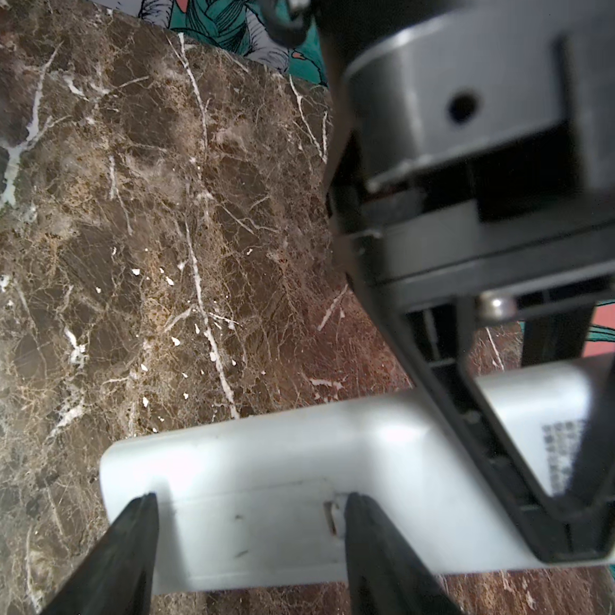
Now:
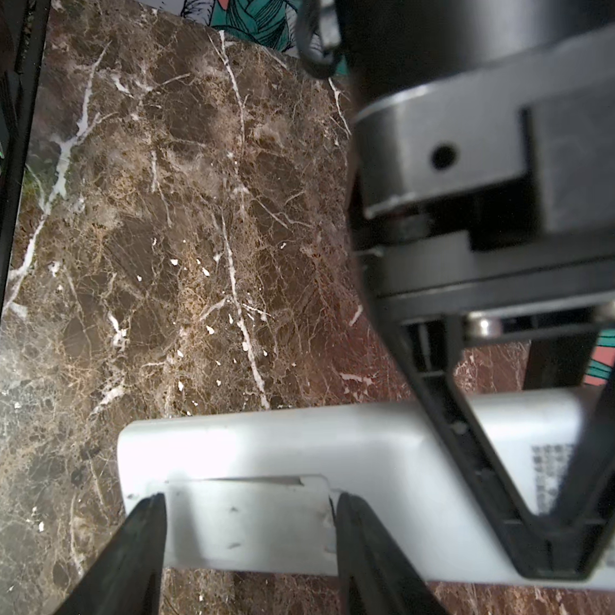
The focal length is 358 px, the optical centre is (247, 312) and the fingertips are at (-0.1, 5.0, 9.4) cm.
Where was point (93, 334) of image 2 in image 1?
[48, 352]
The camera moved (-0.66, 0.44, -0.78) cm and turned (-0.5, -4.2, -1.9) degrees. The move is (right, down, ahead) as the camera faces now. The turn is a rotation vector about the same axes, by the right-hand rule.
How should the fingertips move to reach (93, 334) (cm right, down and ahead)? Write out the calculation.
Match in image 1: (48, 352)
Lens distortion: small
Corrected for the turn = (48, 352) rotated by (0.5, 4.2, 1.9) degrees = (80, 341)
Shift in x = 80 - 93 = -13 px
Pixels from centre = 80 - 247 = -167 px
Depth = (focal length * move right - pixels from centre * move ahead) / shift = (358 * (-0.66) - (-167) * (-0.78)) / (-13) = (-236.28 - 130.26) / (-13) = -366.54 / (-13) = 28.2 cm
Right of the camera = (x - centre x) * depth / focal length = (93 - 247) * 28.2 / 358 = -12.1 cm
Down from the camera = (y - centre y) * depth / focal length = (334 - 312) * 28.2 / 358 = 1.7 cm
Offset = (right, down, depth) - fingertips = (-12.1, 1.7, 28.2) - (-0.1, 5.0, 9.4) = (-12.0, -3.3, 18.8) cm
Between the fingers? no
